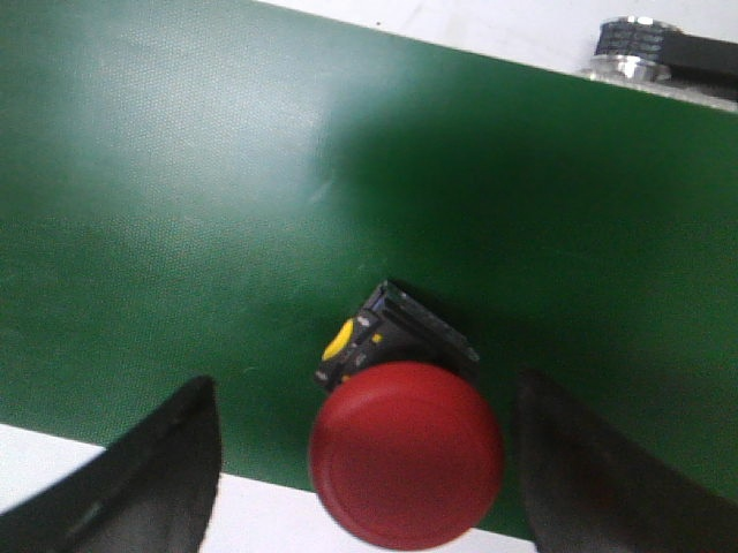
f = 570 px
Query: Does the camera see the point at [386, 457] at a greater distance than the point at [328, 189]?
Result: No.
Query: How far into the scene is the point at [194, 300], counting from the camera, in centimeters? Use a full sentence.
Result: The estimated depth of the point at [194, 300] from the camera is 18.0 centimeters.
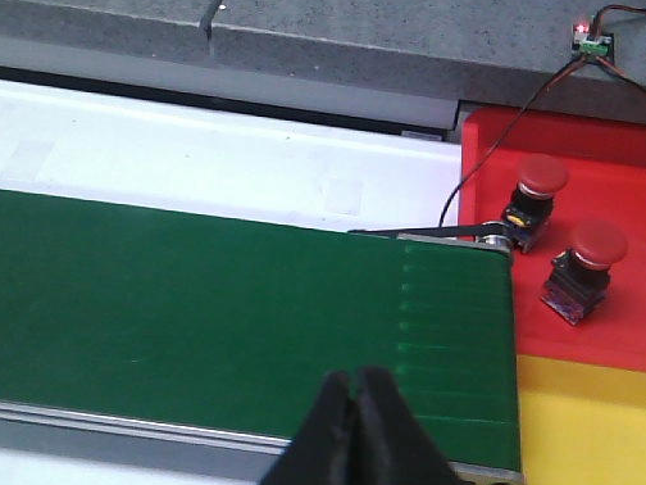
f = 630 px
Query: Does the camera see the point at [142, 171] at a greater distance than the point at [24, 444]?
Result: Yes.
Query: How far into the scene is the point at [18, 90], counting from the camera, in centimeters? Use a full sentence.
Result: The estimated depth of the point at [18, 90] from the camera is 62.5 centimeters.
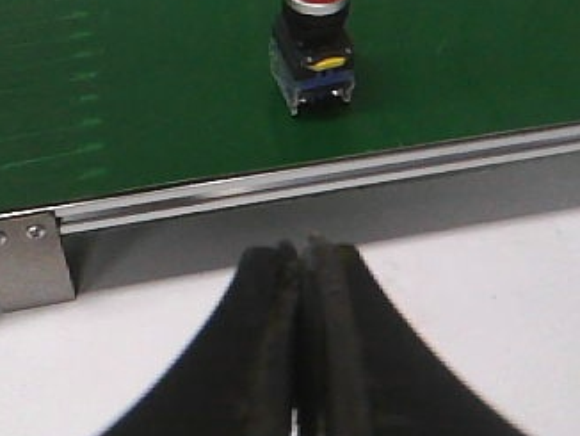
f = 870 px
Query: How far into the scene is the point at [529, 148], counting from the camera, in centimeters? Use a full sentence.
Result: The estimated depth of the point at [529, 148] from the camera is 40.0 centimeters.
